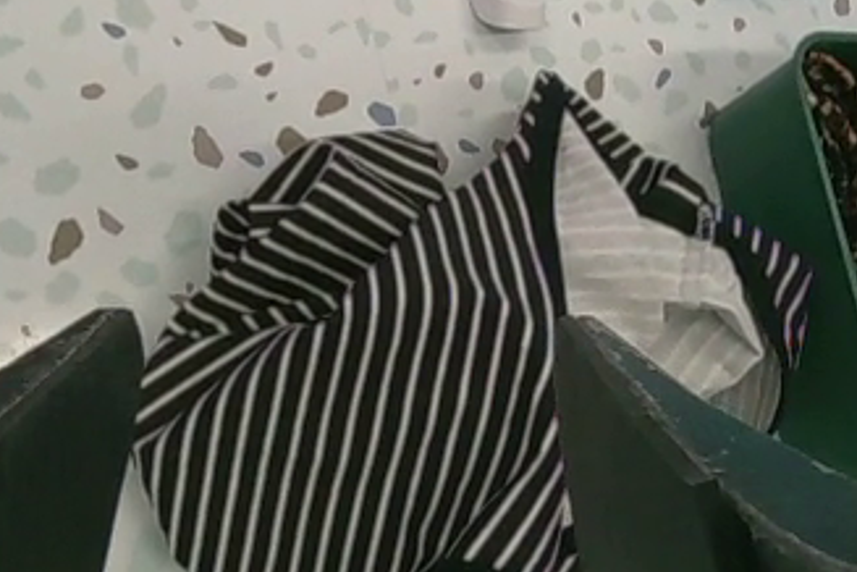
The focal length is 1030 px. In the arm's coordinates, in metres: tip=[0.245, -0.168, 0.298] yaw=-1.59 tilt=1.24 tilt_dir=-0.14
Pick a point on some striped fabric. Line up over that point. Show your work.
Striped fabric: pixel (347, 444)
Going straight down, the gripper lands at: (113, 482)
Gap right in the image: about 0.073 m
Gap up in the image: about 0.010 m
Image right, in the arm's axes = (cos(yaw), sin(yaw)) = (cos(-1.59), sin(-1.59)) = (-0.019, -1.000)
Image up, in the arm's axes = (-sin(yaw), cos(yaw)) = (1.000, -0.019)
Move = gap right * image right + gap up * image up = 0.073 * (-0.019, -1.000) + 0.010 * (1.000, -0.019) = (0.009, -0.073) m
Goal = tip + move = (0.245, -0.168) + (0.009, -0.073) = (0.254, -0.241) m
Distance to move = sqrt(0.009^2 + (-0.073)^2) = 0.074 m
Lined up already (within 0.02 m)? 0.074 >= 0.02, so no
